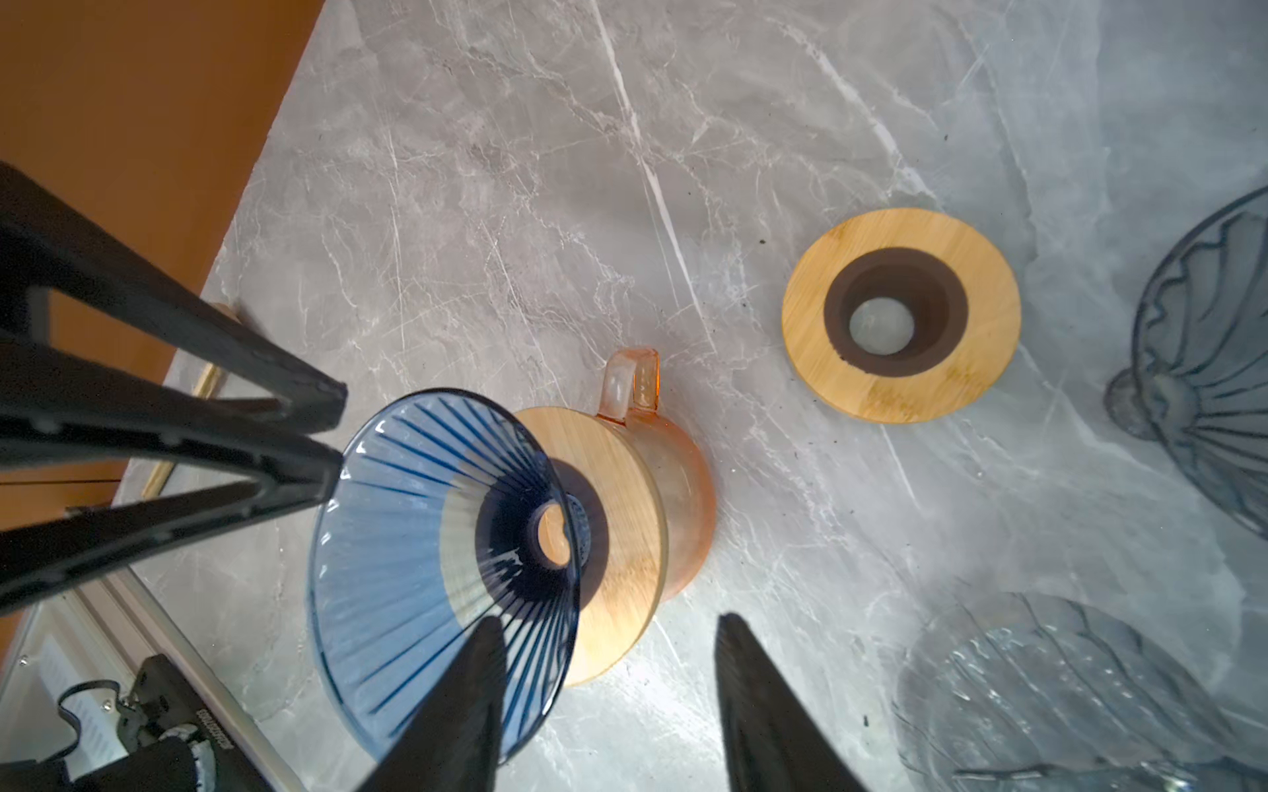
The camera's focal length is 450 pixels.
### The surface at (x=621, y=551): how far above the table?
10.6 centimeters.

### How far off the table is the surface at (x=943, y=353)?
2.7 centimeters.

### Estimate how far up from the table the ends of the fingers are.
16.8 centimeters.

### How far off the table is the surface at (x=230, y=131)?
2.1 centimeters.

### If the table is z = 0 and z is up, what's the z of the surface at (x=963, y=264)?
2.7 centimeters.

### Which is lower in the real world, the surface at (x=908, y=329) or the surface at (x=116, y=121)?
The surface at (x=908, y=329).

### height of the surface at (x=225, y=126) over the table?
2.5 centimeters.

